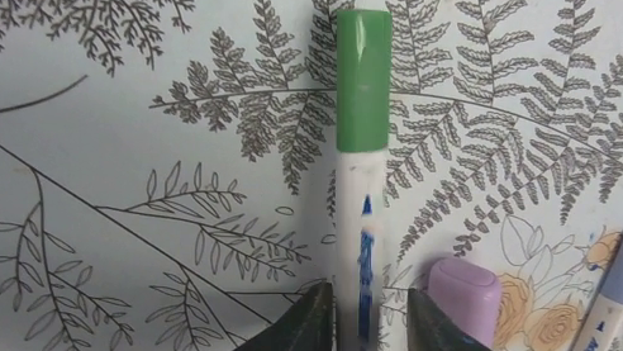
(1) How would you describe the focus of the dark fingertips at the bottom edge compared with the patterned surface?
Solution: The dark fingertips are blurred, whereas the patterned surface is in sharper focus.
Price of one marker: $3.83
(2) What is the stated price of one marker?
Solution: $3.83
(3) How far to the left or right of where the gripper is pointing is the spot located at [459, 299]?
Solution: right 2.8 cm
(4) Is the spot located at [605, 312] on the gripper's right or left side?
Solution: right
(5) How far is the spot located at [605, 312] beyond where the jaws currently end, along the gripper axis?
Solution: approximately 2.9 cm
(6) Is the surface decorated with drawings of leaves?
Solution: Yes, it is.
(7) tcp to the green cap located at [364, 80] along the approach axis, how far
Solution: approximately 1.3 cm
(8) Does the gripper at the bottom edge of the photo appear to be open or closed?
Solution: The dark gripper fingers appear to be slightly apart, on either side of the white pen-like object.
